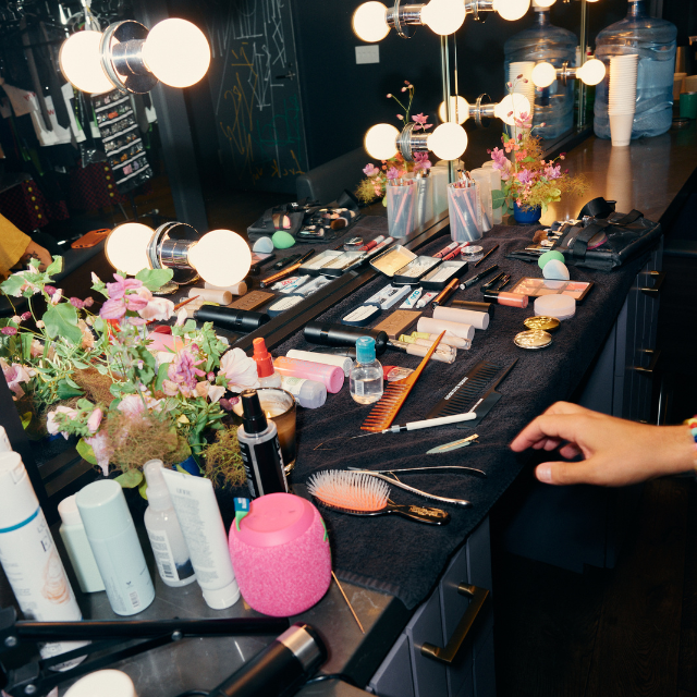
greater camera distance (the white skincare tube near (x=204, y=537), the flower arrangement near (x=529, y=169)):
The flower arrangement
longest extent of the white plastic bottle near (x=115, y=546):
0.16 m
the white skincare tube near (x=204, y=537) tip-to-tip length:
0.16 m
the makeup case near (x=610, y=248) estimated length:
0.32 m
